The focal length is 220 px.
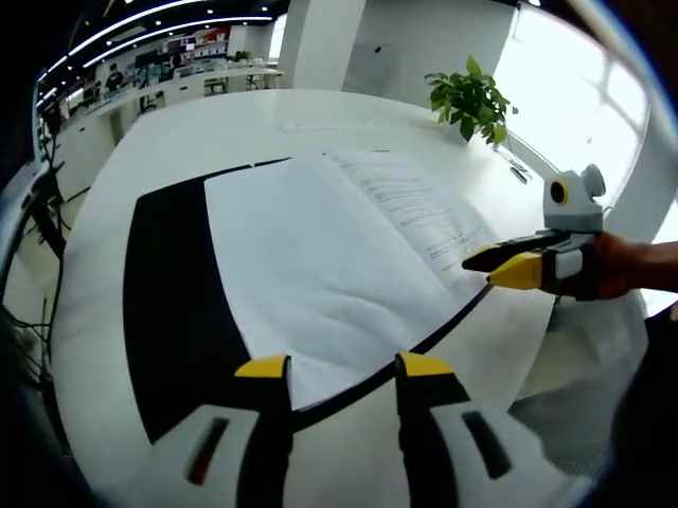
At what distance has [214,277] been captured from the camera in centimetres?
17.4

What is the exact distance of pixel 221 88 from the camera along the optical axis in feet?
10.315

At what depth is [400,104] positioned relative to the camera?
105.8 cm

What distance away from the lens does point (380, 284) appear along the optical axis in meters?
0.198

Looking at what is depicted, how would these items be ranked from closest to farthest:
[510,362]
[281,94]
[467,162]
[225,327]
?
[225,327]
[510,362]
[467,162]
[281,94]

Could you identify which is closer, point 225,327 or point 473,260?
point 225,327

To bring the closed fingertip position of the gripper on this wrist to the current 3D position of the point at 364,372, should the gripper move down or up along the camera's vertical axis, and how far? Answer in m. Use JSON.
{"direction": "down", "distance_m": 0.028}

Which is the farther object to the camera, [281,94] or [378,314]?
[281,94]

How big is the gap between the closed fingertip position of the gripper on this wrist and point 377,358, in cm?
5.1

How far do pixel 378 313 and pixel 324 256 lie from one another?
0.072 meters

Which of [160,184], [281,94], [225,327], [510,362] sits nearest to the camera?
[225,327]

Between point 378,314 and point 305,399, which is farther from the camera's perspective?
point 378,314

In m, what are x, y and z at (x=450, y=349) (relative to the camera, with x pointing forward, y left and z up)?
(0.173, -0.100, -0.087)

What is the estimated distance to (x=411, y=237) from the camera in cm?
24.5

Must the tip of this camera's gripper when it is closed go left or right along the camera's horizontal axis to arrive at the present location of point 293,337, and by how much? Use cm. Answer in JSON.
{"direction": "left", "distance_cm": 3.9}

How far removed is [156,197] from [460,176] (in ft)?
1.922

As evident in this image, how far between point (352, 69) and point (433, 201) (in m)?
3.612

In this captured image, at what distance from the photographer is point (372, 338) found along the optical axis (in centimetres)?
16.5

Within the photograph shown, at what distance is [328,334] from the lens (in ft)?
0.529

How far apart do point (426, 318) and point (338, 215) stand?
14.3cm

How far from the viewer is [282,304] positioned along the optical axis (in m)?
0.171

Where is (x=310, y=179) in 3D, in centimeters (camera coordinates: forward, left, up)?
(28.5, 4.1, 10.0)

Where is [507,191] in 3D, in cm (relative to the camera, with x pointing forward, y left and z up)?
(50.8, -49.3, 18.8)

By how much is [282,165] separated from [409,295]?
24.6 cm

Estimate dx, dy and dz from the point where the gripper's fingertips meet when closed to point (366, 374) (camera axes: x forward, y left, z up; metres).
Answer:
(0.031, -0.015, -0.030)

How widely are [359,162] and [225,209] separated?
0.220 m

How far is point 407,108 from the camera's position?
0.993 meters
